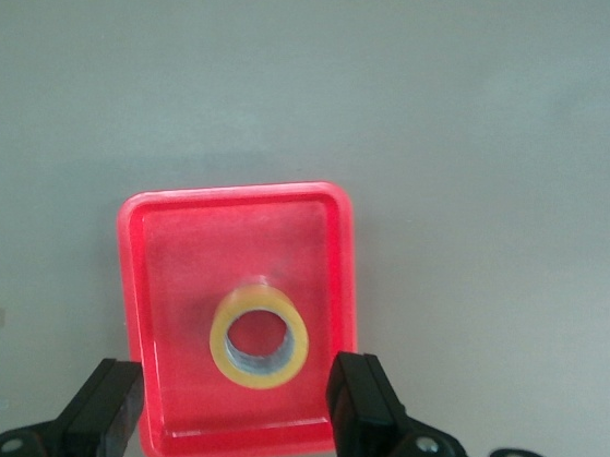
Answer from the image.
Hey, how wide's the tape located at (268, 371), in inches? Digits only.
4.3

